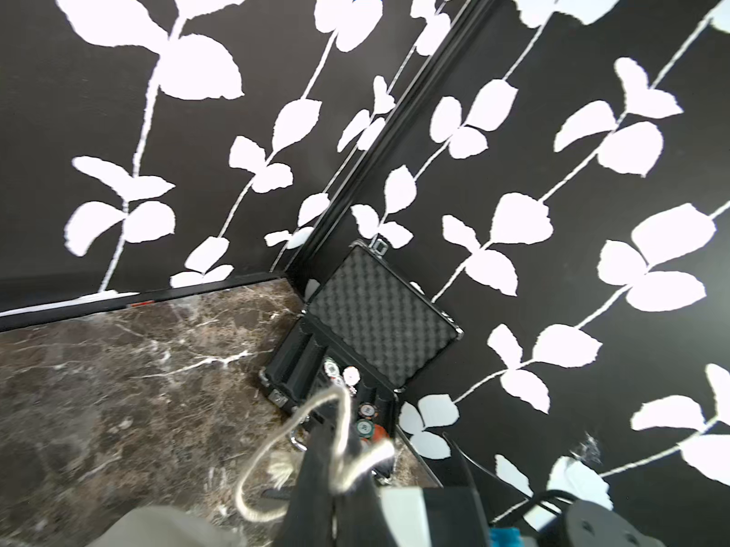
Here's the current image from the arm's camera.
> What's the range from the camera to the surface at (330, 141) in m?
0.609
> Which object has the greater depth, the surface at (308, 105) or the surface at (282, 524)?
surface at (308, 105)
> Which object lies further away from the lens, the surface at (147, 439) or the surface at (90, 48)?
surface at (147, 439)
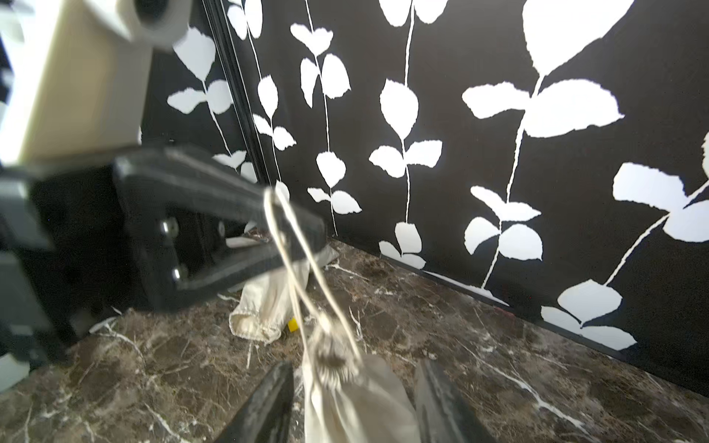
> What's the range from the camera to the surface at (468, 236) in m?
0.545
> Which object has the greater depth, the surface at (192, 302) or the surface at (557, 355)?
surface at (557, 355)
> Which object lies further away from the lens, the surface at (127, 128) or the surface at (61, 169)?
surface at (127, 128)
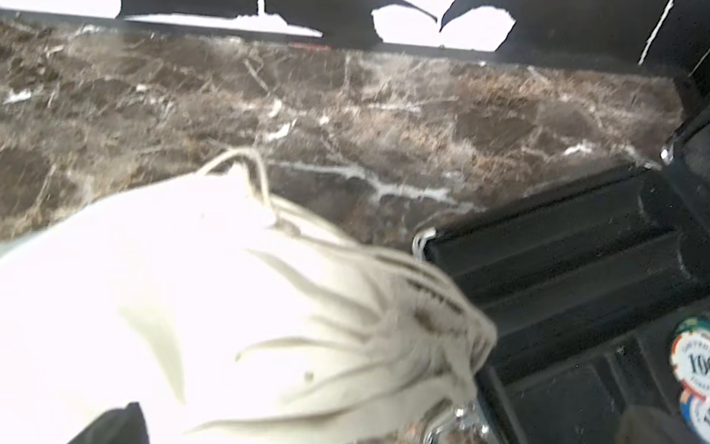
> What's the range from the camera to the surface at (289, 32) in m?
0.478
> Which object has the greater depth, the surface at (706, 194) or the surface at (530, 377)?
surface at (706, 194)
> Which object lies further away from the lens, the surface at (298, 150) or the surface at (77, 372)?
surface at (298, 150)
